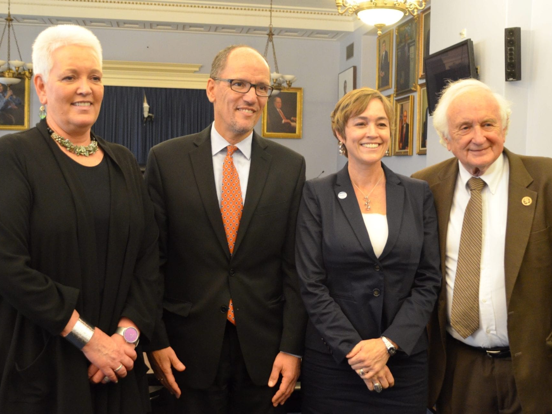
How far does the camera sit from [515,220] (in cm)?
210

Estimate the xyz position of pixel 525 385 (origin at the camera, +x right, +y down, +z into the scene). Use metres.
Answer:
(0.88, 0.63, 2.05)

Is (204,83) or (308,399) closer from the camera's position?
(308,399)

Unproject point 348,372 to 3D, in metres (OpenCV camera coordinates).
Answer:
(0.26, 0.60, 2.10)

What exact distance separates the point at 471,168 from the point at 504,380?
0.79 meters

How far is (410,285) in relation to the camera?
2.15m

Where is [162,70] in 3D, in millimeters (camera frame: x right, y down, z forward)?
(-2293, -2750, 11708)

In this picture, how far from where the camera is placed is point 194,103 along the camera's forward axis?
1199cm

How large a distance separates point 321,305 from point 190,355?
1.72 ft

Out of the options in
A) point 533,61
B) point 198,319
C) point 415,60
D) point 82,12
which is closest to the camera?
point 198,319

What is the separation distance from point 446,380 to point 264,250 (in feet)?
2.84

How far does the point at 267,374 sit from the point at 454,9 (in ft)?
18.4

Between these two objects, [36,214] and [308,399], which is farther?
[308,399]

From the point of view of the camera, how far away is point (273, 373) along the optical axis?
7.11 ft

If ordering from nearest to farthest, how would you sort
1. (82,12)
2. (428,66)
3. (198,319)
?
(198,319) < (428,66) < (82,12)

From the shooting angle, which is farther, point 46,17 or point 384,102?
point 46,17

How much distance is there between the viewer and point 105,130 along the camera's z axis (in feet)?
38.7

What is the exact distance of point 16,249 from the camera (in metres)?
1.64

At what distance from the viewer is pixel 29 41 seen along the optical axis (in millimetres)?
11383

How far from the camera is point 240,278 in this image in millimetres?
2146

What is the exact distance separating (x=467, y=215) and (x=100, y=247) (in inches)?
52.1

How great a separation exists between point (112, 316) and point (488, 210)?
1.41 m

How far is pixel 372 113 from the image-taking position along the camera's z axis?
2176mm
